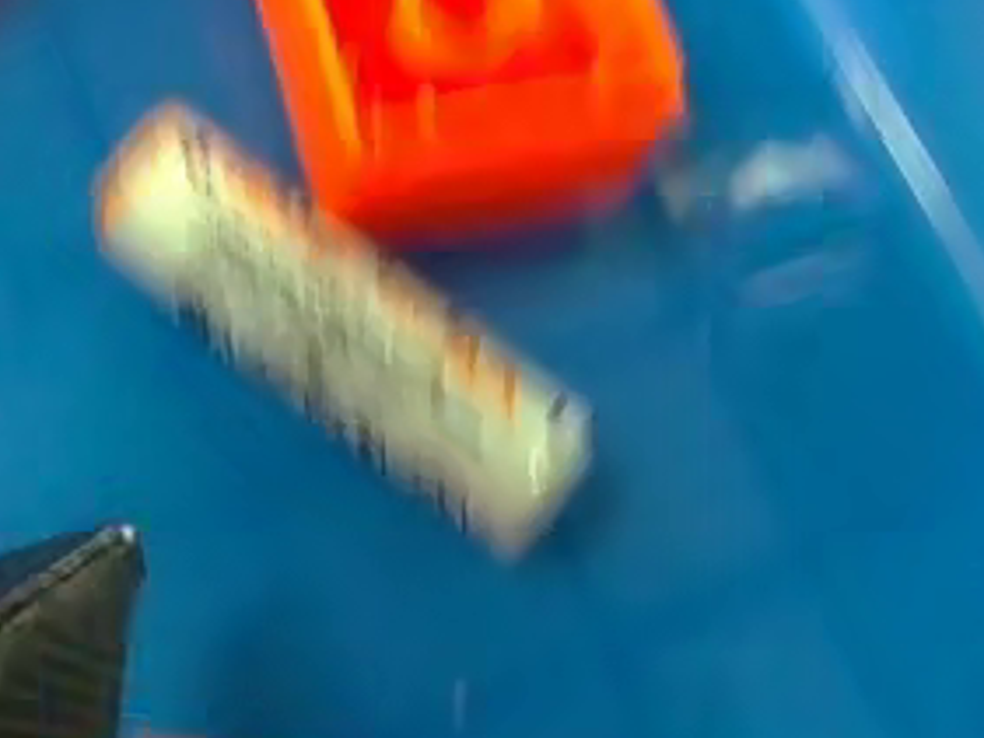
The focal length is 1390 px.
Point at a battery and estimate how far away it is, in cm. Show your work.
Location: (292, 299)
Endpoints: (291, 394), (387, 264)
Span in pixels = √((387 - 291)² + (394 - 264)²) = 162 px
Real span ≈ 1.4 cm
Distance from the camera = focal length · real span / span in pixels = 1390 · 1.4 / 162 = 12.0 cm
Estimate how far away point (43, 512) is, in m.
0.121
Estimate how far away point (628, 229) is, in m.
0.132
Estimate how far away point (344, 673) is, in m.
0.118
